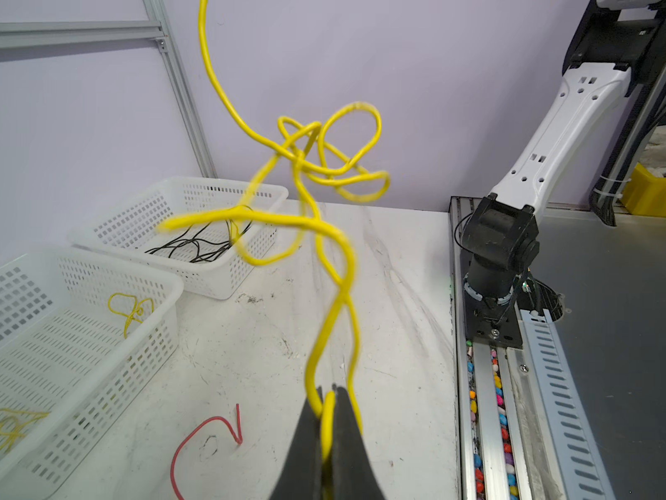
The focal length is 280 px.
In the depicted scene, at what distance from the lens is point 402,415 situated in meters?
0.33

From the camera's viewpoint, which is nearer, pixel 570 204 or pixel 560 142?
pixel 560 142

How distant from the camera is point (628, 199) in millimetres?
616

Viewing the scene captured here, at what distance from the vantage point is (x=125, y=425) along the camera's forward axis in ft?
1.13

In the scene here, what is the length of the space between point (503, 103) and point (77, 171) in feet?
2.88

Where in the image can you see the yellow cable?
(326, 342)

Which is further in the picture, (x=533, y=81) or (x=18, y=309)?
(x=533, y=81)

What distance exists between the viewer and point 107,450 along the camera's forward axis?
324 millimetres

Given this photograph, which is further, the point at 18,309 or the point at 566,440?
the point at 18,309

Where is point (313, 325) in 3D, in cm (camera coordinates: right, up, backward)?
(-3.2, -11.0, -44.3)

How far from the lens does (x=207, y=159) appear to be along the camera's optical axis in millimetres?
860

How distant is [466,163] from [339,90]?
34.0cm

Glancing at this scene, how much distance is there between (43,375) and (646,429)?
0.75 m

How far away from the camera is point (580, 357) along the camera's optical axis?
0.38 m

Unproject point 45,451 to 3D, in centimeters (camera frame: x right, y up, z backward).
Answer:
(-27.0, -17.7, -26.2)

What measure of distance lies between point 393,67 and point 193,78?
527 millimetres

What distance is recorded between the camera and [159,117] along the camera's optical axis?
0.72 metres

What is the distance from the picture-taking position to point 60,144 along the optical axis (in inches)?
20.49
